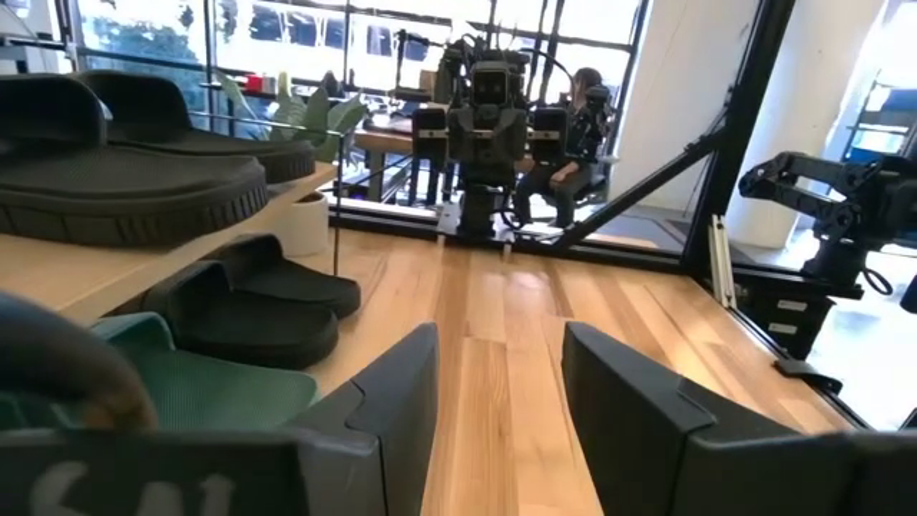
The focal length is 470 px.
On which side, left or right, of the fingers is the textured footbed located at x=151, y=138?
Going by the photo, left.

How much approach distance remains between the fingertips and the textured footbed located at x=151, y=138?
24.7cm along the approach axis.

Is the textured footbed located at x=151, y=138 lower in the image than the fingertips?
No.

